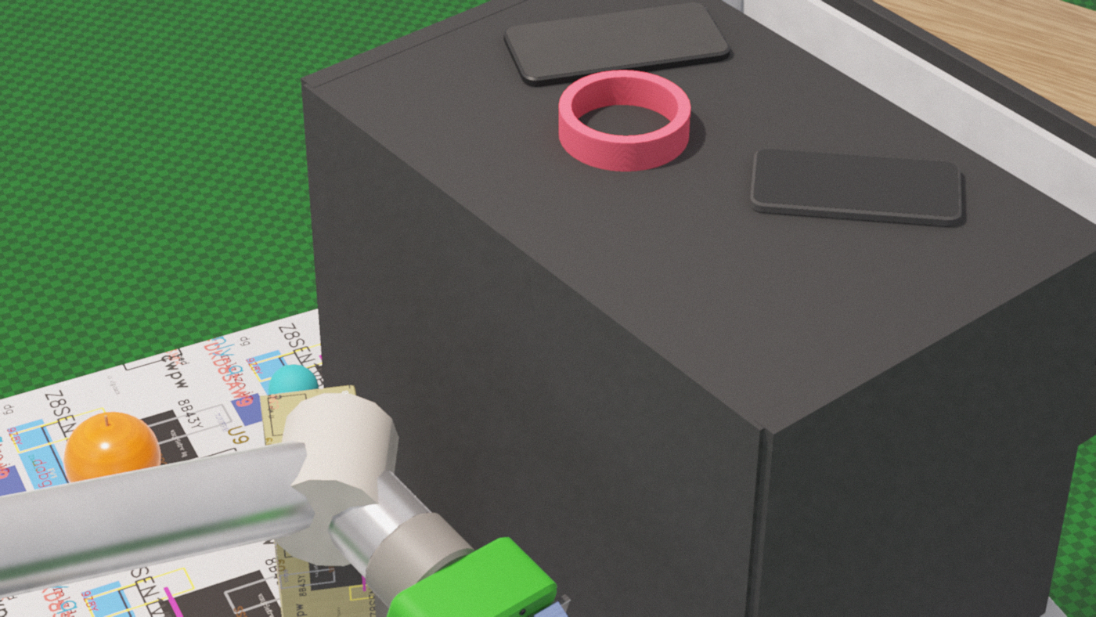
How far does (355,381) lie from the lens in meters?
1.823

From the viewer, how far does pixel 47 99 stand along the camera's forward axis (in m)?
3.584

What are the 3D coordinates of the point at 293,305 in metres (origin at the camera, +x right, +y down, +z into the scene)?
(-0.352, -0.004, 3.183)

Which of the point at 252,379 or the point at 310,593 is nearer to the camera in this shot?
the point at 310,593

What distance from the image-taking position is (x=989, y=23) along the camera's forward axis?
289.6 centimetres

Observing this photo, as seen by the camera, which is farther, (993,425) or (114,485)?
(993,425)

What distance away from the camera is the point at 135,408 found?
6.421 feet

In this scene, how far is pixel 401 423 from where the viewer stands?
1.788 m

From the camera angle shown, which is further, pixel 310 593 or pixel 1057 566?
pixel 1057 566

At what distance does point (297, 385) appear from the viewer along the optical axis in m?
1.924

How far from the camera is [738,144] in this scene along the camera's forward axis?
163.5 cm

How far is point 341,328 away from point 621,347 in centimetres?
38.3

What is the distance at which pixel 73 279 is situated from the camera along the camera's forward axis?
3.228m

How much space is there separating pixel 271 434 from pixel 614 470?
0.253 meters

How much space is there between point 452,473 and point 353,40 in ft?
6.779

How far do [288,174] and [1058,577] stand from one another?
4.279 ft

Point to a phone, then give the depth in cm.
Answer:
[615,43], 172.4 cm

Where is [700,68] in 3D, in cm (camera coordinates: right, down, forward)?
(11.3, -17.8, 171.3)
